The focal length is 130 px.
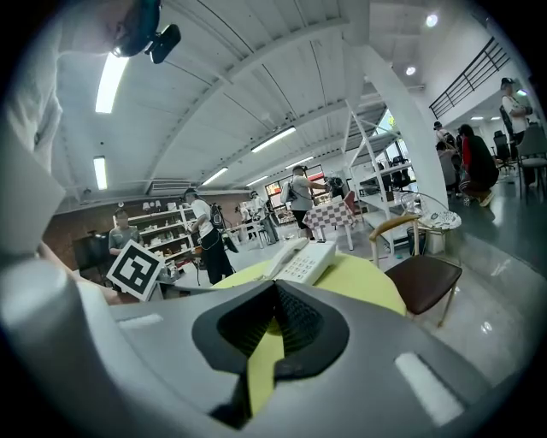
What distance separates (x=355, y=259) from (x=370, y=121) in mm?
2124

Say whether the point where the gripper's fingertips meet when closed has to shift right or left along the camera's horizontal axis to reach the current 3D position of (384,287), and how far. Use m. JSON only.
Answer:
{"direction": "right", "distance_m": 0.235}

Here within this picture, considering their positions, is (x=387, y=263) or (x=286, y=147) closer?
(x=387, y=263)

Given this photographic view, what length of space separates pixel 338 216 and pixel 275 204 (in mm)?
3282

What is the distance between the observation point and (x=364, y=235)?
2.062 m

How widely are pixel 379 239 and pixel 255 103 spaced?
3.030 m

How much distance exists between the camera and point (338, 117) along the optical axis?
259.6cm

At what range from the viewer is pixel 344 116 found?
2561 mm

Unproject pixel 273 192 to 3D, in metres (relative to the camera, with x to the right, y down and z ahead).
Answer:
(-0.050, -0.905, 4.801)

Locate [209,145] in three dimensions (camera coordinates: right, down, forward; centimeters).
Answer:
(-152.1, -165.2, 259.4)

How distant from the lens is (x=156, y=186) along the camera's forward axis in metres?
2.832

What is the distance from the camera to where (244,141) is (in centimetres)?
294.1

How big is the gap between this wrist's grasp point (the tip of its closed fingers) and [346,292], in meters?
0.242

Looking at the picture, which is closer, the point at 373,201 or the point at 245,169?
the point at 373,201

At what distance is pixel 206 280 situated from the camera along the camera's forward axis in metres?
2.194

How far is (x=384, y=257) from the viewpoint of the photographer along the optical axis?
1.256 m

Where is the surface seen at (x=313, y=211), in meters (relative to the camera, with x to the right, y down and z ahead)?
(0.566, -0.077, 1.876)

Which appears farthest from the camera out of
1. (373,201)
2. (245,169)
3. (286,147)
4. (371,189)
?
(245,169)

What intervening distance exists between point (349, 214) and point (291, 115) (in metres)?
2.351

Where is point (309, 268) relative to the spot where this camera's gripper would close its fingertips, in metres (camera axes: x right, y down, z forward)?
(0.097, 0.080, 0.210)

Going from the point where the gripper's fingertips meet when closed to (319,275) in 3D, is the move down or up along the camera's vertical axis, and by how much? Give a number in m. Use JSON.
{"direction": "down", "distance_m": 0.105}

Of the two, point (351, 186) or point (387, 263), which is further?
point (351, 186)

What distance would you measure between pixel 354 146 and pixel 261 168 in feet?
10.458

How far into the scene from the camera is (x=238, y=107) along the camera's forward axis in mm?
1767

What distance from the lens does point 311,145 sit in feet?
12.974

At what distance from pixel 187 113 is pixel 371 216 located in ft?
12.726

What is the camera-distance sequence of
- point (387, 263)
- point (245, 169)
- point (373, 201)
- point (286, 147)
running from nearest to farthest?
point (387, 263) → point (373, 201) → point (286, 147) → point (245, 169)
